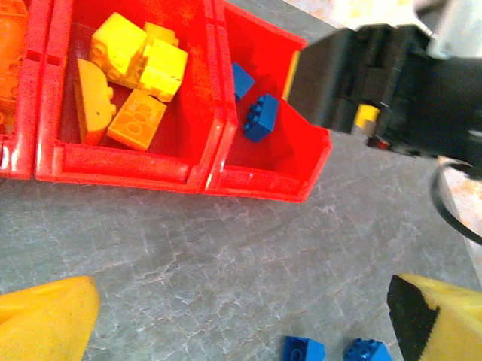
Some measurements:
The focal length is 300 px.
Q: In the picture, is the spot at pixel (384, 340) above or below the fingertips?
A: below
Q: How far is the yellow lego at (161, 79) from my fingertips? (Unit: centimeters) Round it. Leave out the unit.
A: 21
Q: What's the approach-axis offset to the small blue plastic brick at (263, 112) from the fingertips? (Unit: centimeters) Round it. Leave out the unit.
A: 26
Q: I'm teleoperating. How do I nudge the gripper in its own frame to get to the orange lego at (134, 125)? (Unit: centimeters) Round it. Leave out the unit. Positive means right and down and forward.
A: (-9, -1, 17)
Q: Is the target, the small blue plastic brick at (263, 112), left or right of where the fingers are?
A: right
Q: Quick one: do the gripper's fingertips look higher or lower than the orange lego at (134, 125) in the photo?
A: lower
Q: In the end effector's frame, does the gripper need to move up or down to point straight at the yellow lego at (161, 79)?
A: up
